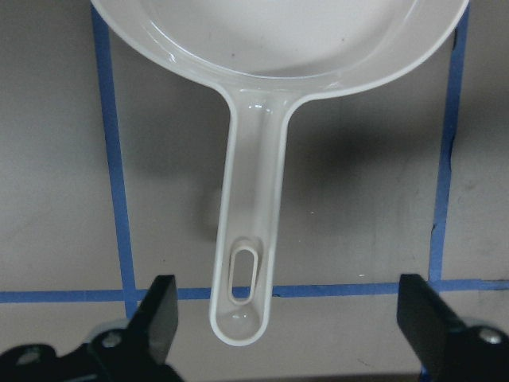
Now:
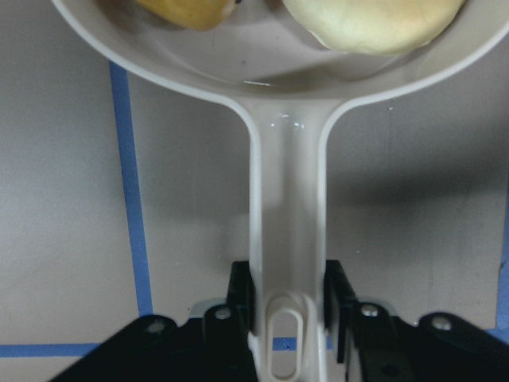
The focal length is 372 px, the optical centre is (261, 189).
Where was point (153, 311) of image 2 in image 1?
[133, 263]
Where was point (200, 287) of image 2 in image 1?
[174, 242]
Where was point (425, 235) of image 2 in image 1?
[369, 199]
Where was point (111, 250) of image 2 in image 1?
[95, 208]
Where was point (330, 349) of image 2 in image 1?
[287, 297]
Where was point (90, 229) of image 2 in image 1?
[76, 189]
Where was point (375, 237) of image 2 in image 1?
[327, 200]
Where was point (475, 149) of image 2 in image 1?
[413, 125]
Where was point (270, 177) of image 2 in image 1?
[228, 139]
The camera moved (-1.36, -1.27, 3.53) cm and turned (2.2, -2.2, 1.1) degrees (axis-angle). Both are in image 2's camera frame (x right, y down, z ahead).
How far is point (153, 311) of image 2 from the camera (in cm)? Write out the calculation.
Same point in image 1: (133, 263)
Lens distortion: small
With the camera's turn undone = (133, 263) rotated by (-2.2, 2.2, -1.1) degrees = (149, 279)
Disparity in y = 279 − 311 = -32 px
Pixels from centre = 279 − 189 = 90 px
Depth = (focal length × move down − pixels from centre × move ahead) / disparity = (372 × (-1.27) − 90 × 3.53) / (-32) = (-472.44 − 317.7) / (-32) = -790.14 / (-32) = 24.7 cm
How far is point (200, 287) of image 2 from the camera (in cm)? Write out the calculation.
Same point in image 1: (174, 242)
Lens distortion: small
With the camera's turn undone = (174, 242) rotated by (-2.2, 2.2, -1.1) degrees = (190, 258)
Disparity in y = 258 − 287 = -29 px
Pixels from centre = 258 − 189 = 69 px
Depth = (focal length × move down − pixels from centre × move ahead) / disparity = (372 × (-1.27) − 69 × 3.53) / (-29) = (-472.44 − 243.57) / (-29) = -716.01 / (-29) = 24.7 cm
